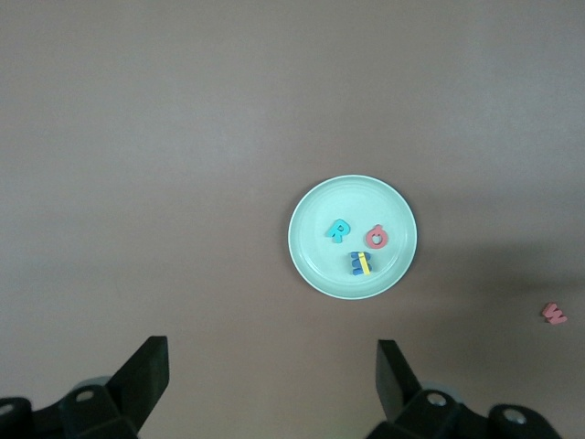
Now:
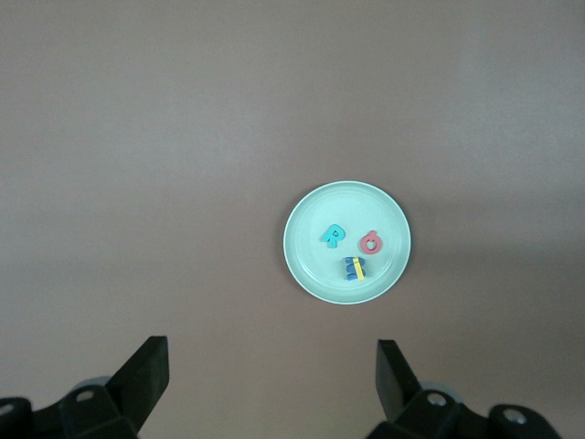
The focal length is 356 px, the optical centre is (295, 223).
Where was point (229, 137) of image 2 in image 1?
[233, 134]
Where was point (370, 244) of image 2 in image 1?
[376, 239]
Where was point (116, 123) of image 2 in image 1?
[120, 122]
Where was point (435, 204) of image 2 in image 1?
[441, 197]
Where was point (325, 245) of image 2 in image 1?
[331, 240]
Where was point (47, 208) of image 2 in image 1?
[55, 208]
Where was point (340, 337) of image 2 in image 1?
[347, 332]
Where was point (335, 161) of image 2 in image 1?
[339, 155]
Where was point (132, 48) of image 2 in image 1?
[135, 46]
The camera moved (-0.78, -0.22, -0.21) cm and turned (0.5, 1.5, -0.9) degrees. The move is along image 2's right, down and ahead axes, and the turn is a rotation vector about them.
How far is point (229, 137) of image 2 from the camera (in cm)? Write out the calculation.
In image 1: (233, 134)
Lens distortion: small
Without the rotation = (233, 134) rotated by (-0.5, -1.5, 0.9) degrees = (225, 136)
Parallax in x = 225 - 229 = -4 px, too small to triangulate
Estimated depth ≈ 56.7 cm
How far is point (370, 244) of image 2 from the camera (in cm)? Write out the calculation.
In image 1: (376, 239)
Lens distortion: small
Without the rotation = (376, 239) rotated by (-0.5, -1.5, 0.9) degrees = (366, 243)
Parallax in x = 366 - 370 = -4 px, too small to triangulate
Estimated depth ≈ 57.3 cm
